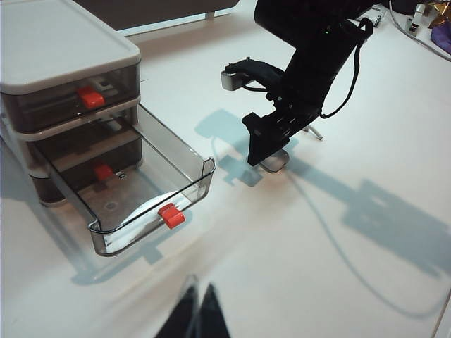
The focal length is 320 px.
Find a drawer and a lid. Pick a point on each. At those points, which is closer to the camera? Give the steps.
Drawer: pixel (130, 181), depth ~ 40.5 cm
Lid: pixel (55, 44), depth ~ 30.4 cm
Compare the depths: 30.4 < 40.5
Closer: lid
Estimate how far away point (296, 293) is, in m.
0.339
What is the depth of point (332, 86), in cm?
68.1
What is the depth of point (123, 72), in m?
0.319
